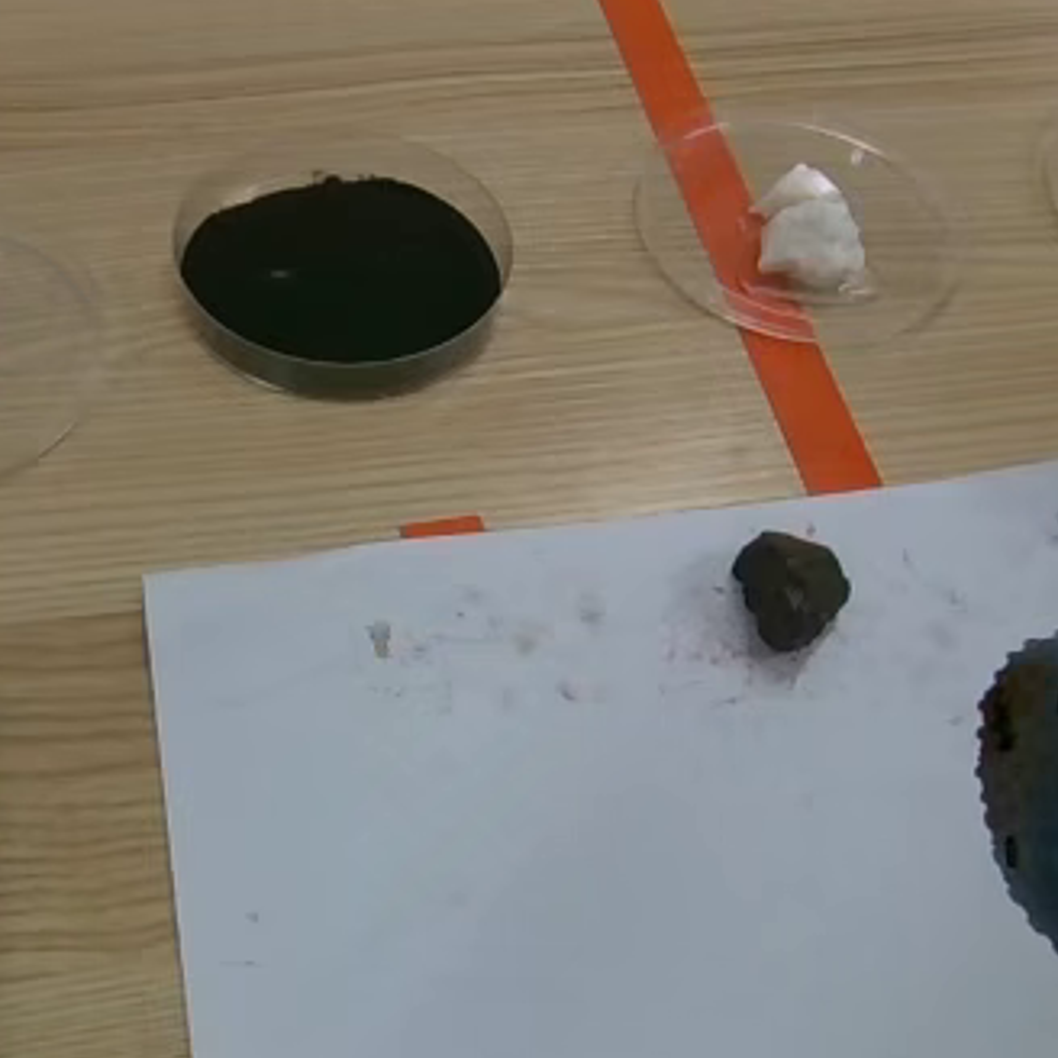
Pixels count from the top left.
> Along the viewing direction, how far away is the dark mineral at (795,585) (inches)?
11
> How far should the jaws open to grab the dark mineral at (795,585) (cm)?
2
